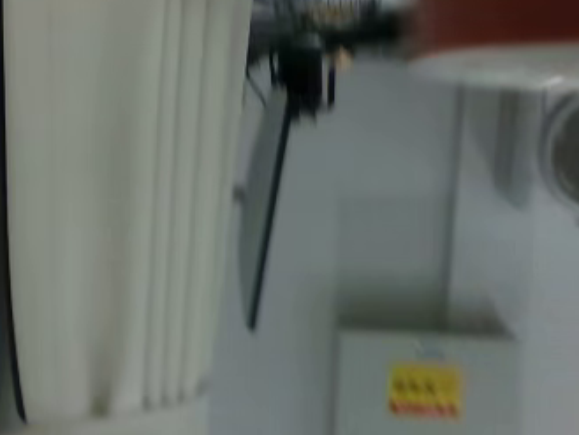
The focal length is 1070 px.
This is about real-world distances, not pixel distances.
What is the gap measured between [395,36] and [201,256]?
940mm

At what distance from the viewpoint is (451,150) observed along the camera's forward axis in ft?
9.877

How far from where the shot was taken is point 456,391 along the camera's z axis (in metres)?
3.013

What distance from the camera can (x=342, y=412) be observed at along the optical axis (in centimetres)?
302.2

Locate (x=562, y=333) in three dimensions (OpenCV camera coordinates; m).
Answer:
(0.754, 0.325, 3.047)

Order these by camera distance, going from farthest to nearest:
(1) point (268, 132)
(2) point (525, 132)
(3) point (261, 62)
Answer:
1. (2) point (525, 132)
2. (3) point (261, 62)
3. (1) point (268, 132)

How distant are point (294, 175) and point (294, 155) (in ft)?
0.177

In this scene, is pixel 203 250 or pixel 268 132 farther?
pixel 268 132

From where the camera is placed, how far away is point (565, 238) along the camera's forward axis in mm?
3026

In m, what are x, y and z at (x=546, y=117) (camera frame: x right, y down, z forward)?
(0.643, -0.251, 2.786)

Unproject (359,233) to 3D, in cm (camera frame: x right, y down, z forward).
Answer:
(19.7, 4.5, 302.9)

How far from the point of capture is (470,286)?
3038 mm

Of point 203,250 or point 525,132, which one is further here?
point 525,132

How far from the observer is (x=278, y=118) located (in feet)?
5.245

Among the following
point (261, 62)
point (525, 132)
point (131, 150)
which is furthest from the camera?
point (525, 132)

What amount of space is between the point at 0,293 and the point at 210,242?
0.161m

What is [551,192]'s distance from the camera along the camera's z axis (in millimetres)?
2835

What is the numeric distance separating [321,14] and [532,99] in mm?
1551

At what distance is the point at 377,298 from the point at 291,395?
1.220 feet

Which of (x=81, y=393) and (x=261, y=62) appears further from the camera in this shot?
(x=261, y=62)

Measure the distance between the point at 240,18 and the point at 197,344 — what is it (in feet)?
0.814

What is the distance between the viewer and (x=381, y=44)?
1.738 m

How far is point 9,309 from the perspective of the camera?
29.42 inches
